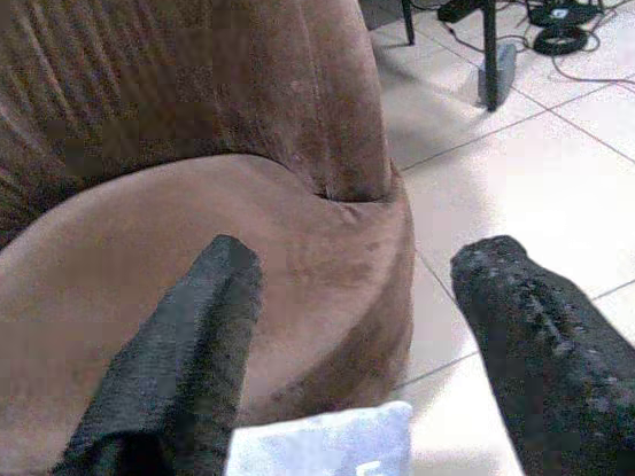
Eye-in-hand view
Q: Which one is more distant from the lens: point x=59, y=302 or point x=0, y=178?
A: point x=0, y=178
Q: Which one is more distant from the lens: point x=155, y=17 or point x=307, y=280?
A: point x=155, y=17
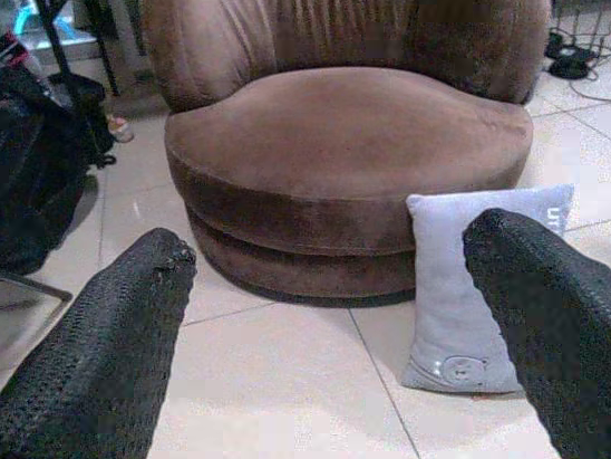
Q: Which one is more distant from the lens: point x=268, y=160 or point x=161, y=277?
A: point x=268, y=160
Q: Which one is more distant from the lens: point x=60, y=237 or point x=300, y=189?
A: point x=60, y=237
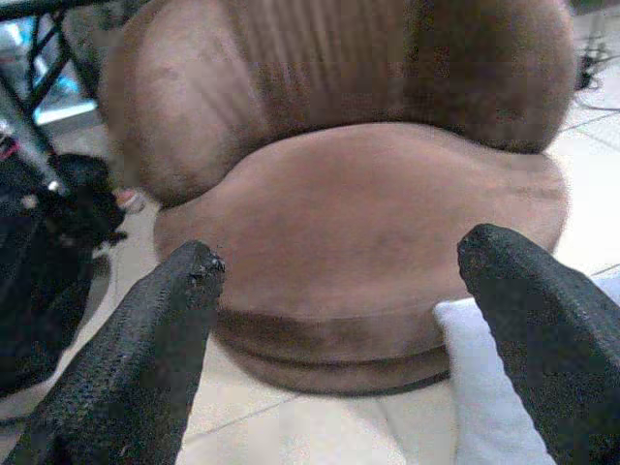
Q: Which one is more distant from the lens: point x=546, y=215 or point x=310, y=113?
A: point x=310, y=113
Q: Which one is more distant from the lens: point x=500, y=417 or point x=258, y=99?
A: point x=258, y=99
